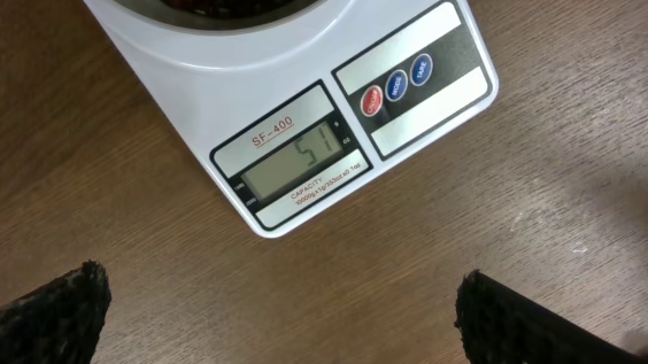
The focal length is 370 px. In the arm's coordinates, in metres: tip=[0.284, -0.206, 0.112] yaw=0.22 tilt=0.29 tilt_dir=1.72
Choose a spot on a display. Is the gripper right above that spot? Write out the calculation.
Display: pixel (314, 147)
Spot straight below the gripper: (284, 188)
Gap right in the image: about 0.015 m
Gap up in the image: about 0.022 m
Image right, in the arm's axes = (cos(yaw), sin(yaw)) = (cos(0.22), sin(0.22)) = (0.976, 0.218)
Image up, in the arm's axes = (-sin(yaw), cos(yaw)) = (-0.218, 0.976)
Move = gap right * image right + gap up * image up = 0.015 * (0.976, 0.218) + 0.022 * (-0.218, 0.976) = (0.010, 0.025) m
New position = tip + move = (0.284, -0.206) + (0.010, 0.025) = (0.294, -0.181) m
Length of the move = sqrt(0.010^2 + 0.025^2) = 0.027 m
Lined up (within 0.02 m)? 0.027 >= 0.02, so no
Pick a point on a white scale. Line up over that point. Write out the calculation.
White scale: pixel (306, 98)
Spot straight below the gripper: (284, 188)
Gap right in the image: about 0.011 m
Gap up in the image: about 0.048 m
Image right, in the arm's axes = (cos(yaw), sin(yaw)) = (cos(0.22), sin(0.22)) = (0.976, 0.218)
Image up, in the arm's axes = (-sin(yaw), cos(yaw)) = (-0.218, 0.976)
Move = gap right * image right + gap up * image up = 0.011 * (0.976, 0.218) + 0.048 * (-0.218, 0.976) = (0.000, 0.049) m
New position = tip + move = (0.284, -0.206) + (0.000, 0.049) = (0.284, -0.157) m
Length of the move = sqrt(0.000^2 + 0.049^2) = 0.049 m
Lined up already (within 0.02 m)? 0.049 >= 0.02, so no
